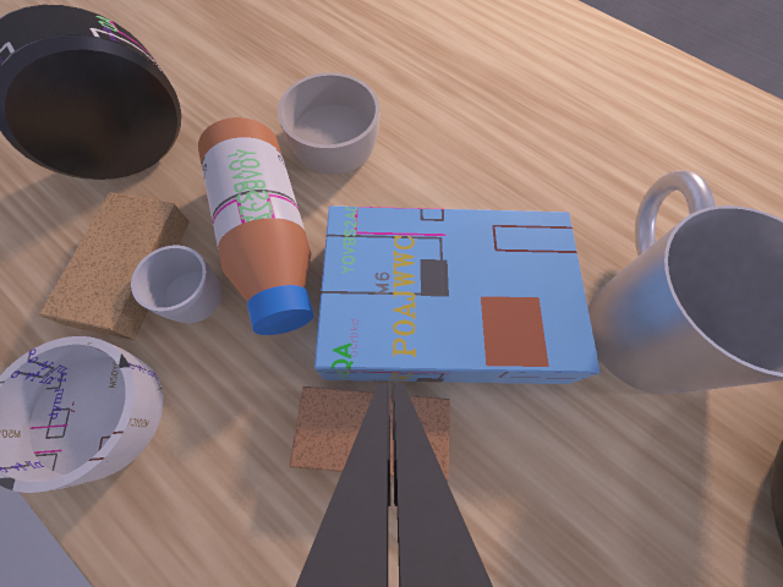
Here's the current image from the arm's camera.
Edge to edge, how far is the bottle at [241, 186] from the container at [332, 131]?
0.006 m
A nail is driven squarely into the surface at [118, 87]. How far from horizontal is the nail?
0°
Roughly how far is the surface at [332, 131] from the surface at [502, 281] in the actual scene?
0.156 m
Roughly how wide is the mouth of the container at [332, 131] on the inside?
0.058 m
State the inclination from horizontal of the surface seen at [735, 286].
87°
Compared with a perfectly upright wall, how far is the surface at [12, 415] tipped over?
4°
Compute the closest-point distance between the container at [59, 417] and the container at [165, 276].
0.022 m
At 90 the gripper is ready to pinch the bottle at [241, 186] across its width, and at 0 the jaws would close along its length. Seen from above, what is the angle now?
72°
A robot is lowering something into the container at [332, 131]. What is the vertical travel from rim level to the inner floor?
0.021 m
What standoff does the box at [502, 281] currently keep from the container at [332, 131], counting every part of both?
0.044 m
